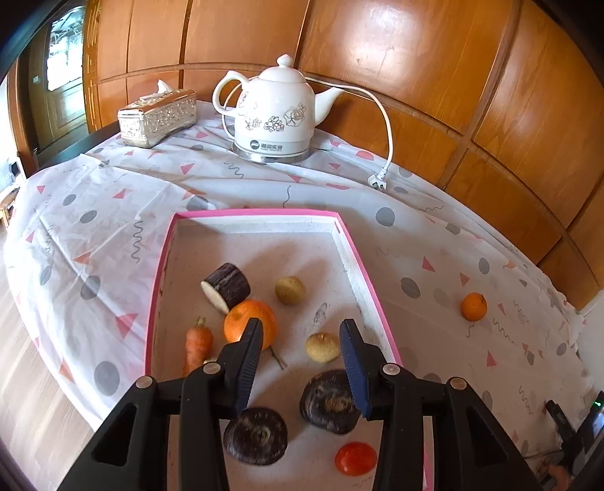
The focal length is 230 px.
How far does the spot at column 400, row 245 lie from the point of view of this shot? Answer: 11.8 inches
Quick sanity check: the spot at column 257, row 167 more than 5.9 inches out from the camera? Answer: Yes
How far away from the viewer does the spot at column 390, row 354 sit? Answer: 6.7 inches
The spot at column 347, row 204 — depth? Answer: 12.4 inches
